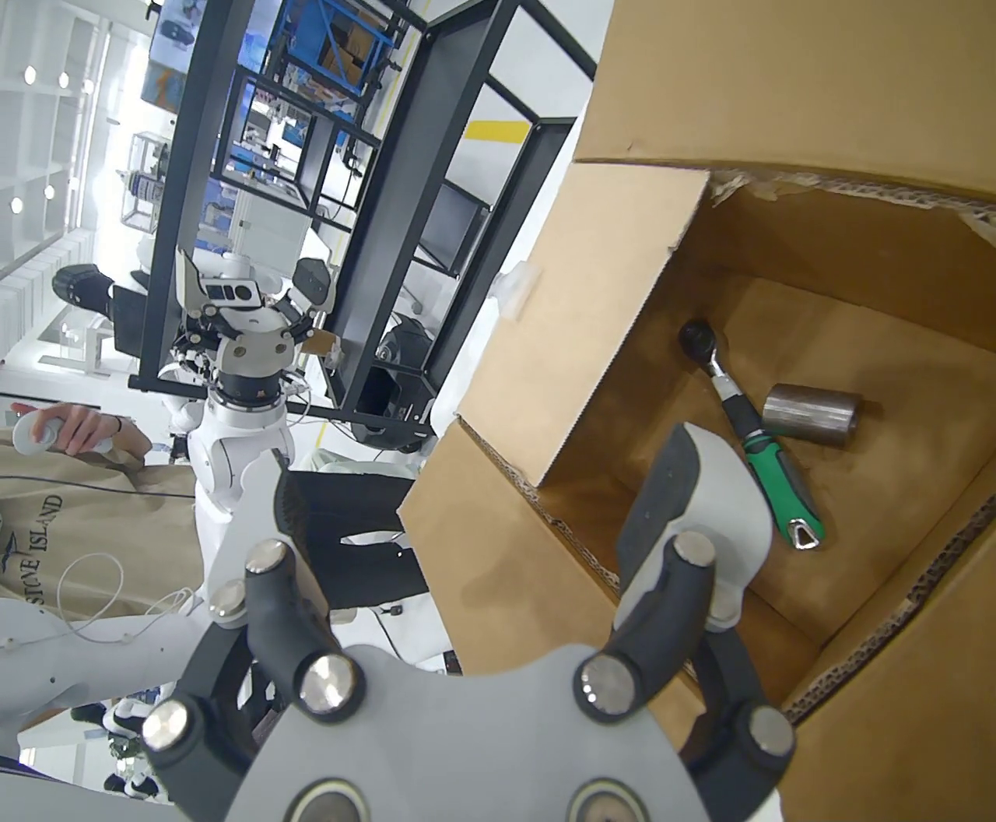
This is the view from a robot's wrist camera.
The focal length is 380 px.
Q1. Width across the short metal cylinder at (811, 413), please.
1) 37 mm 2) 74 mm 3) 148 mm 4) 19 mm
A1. 1

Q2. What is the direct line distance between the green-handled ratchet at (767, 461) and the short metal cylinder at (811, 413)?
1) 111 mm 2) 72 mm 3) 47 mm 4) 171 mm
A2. 3

